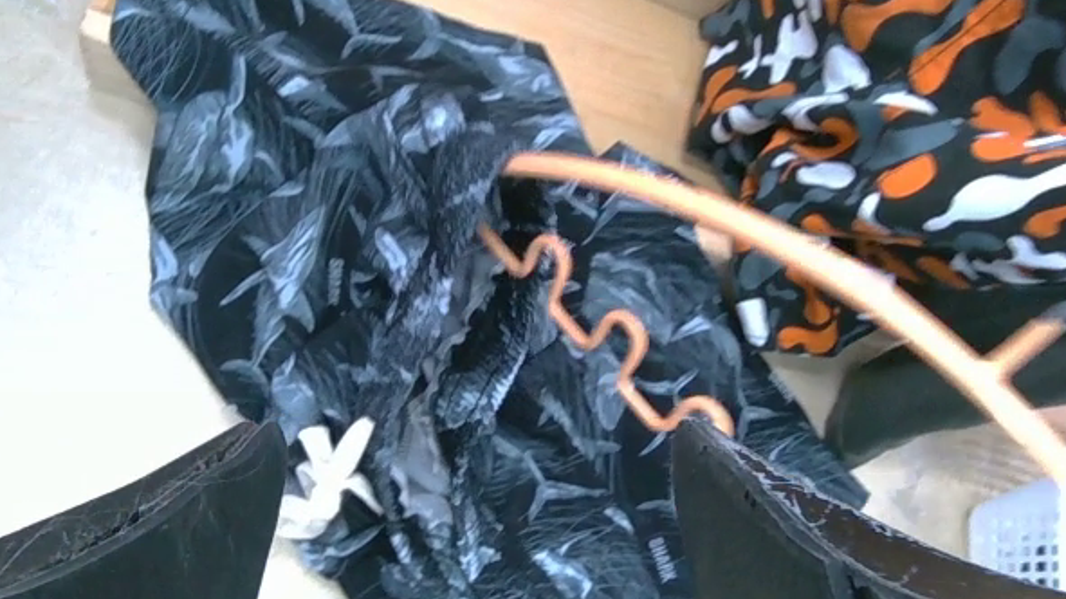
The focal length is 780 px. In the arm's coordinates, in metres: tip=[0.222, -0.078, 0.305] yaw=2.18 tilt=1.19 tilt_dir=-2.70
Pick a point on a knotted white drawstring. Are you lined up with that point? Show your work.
Knotted white drawstring: pixel (327, 473)
Going straight down, the gripper lands at: (283, 523)
Offset right in the image ≈ 0.012 m
Offset up in the image ≈ 0.020 m
Image right, in the arm's axes = (cos(yaw), sin(yaw)) = (cos(2.18), sin(2.18)) = (-0.572, 0.820)
Image up, in the arm's axes = (-sin(yaw), cos(yaw)) = (-0.820, -0.572)
Move = offset right × image right + offset up × image up = 0.012 × (-0.572, 0.820) + 0.020 × (-0.820, -0.572) = (-0.023, -0.002) m
Goal = tip + move = (0.222, -0.078) + (-0.023, -0.002) = (0.199, -0.080) m
Distance to move = √((-0.023)² + (-0.002)²) = 0.023 m
Lined up (within 0.02 m)? 0.023 ≥ 0.02, so no
